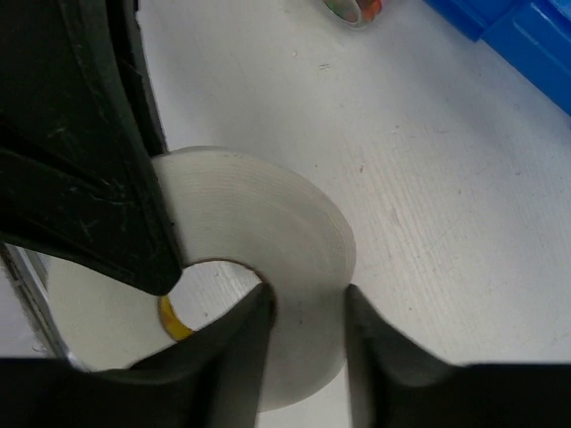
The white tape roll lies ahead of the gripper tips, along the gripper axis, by 0.3 inches.
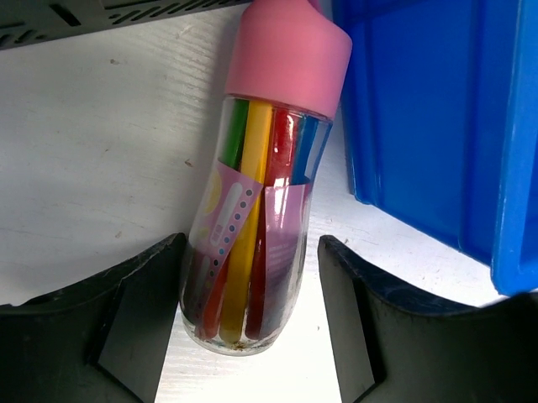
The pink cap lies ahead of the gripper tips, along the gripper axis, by 1.0 inches.
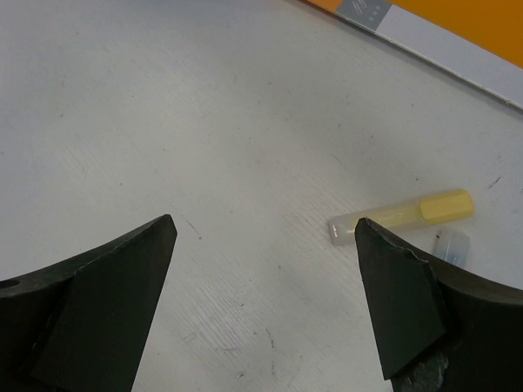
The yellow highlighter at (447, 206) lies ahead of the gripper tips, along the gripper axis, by 3.1 inches.
